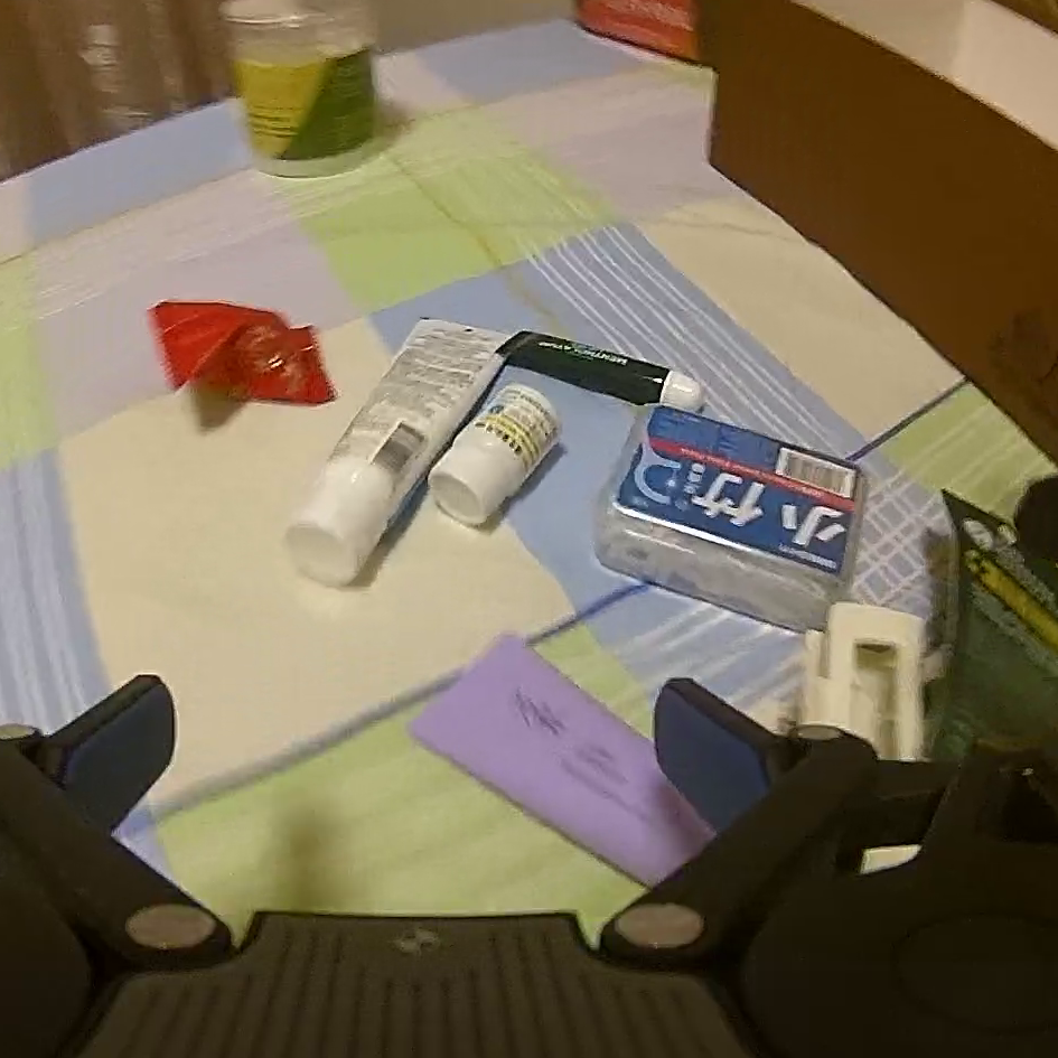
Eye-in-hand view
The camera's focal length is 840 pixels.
<question>Would you say the dark package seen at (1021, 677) is farther from the viewer than the white tube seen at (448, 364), or closer to the viewer?
A: farther
B: closer</question>
<answer>B</answer>
<question>Toward which side of the frame must the white tube be moved to get to the dark package? Select left or right.
A: left
B: right</question>
<answer>B</answer>
<question>Judging by the photo, is the white tube more to the left or more to the right than the red foil sachet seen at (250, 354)?
A: right
B: left</question>
<answer>A</answer>
<question>Toward the dark package, does the red foil sachet need to move up or down in the image?
A: down
B: up</question>
<answer>A</answer>
<question>Would the white tube be too wide to fit between fingers spread 10 millimeters apart?
A: Yes
B: No</question>
<answer>A</answer>
<question>Is the red foil sachet farther from the camera than the dark package? Select farther if so, closer if not.
A: farther
B: closer</question>
<answer>A</answer>
<question>To land on the white tube, should the dark package move up or down on screen?
A: down
B: up</question>
<answer>B</answer>
